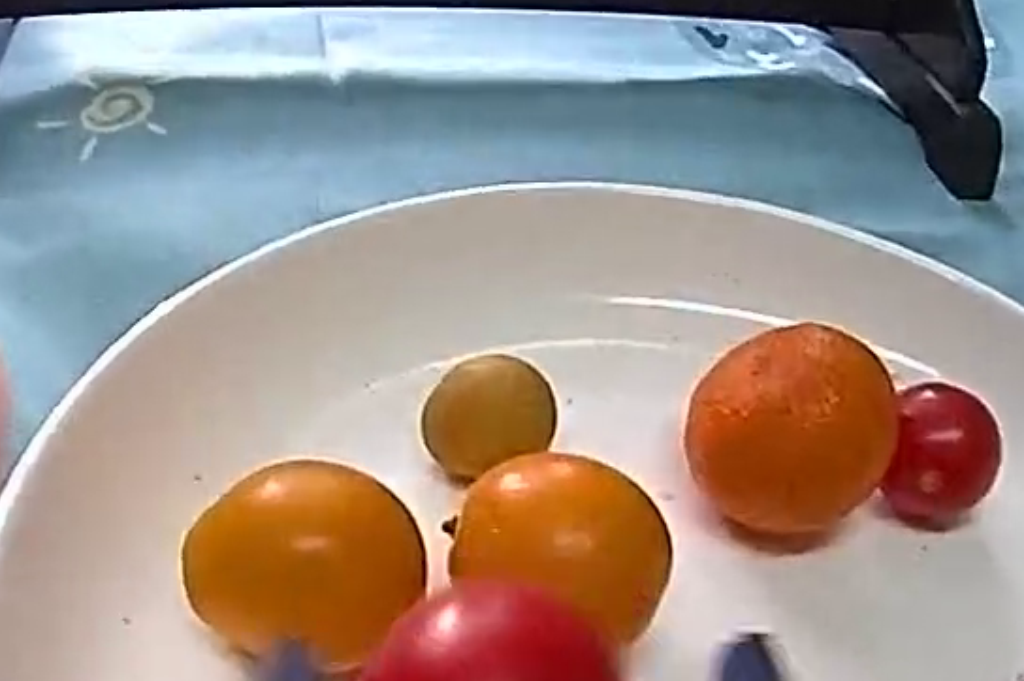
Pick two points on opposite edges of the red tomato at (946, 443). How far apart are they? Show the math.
True span ≈ 3.1 cm
Edges: (932, 527), (957, 388)
Span in the image = √((957 − 932)² + (527 − 388)²) = 141 px
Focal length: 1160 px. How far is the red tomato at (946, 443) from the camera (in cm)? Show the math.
Depth = focal length × true span / span in the image = 1160 × 3.1 / 141 = 25.5 cm
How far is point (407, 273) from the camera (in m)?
0.263
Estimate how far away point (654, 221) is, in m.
0.283
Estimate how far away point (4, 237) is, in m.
0.284
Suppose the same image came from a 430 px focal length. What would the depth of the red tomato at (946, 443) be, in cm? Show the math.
Depth = focal length × true span / span in the image = 430 × 3.1 / 141 = 9.5 cm
